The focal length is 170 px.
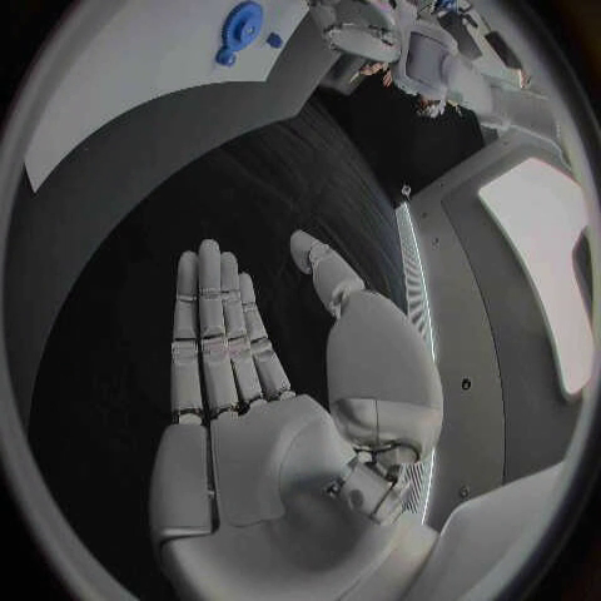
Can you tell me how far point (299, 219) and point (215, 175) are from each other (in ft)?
1.46

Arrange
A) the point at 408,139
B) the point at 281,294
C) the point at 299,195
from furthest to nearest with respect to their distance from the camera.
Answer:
the point at 408,139, the point at 299,195, the point at 281,294

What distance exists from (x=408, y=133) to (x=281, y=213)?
9.216ft

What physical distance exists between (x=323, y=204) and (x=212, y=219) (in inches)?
29.44

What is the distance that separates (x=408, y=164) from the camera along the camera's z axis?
2150 millimetres

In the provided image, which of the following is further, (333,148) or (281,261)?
(333,148)

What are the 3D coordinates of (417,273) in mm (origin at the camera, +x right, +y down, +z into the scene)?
(1530, -266, 1785)

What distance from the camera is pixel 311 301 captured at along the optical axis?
0.72 metres

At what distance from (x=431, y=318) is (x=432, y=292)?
28.1 centimetres

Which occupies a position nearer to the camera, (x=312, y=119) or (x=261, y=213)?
(x=261, y=213)

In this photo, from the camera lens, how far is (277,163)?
2.851 feet

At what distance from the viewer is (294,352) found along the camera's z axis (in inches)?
23.71

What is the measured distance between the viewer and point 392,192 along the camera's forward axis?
2.56 m

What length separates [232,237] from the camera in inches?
22.75

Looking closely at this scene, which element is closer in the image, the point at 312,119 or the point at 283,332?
the point at 283,332

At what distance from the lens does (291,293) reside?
26.43 inches

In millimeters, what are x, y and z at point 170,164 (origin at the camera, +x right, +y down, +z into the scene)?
(-207, -179, 198)

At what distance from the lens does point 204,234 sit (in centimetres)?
50.7

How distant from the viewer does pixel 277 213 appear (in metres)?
0.75

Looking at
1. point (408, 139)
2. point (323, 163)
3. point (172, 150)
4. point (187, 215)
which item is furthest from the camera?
point (408, 139)

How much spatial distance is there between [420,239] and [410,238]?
17.9cm

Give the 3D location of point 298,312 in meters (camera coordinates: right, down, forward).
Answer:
(0.011, 0.039, 0.666)

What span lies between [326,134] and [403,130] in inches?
60.08
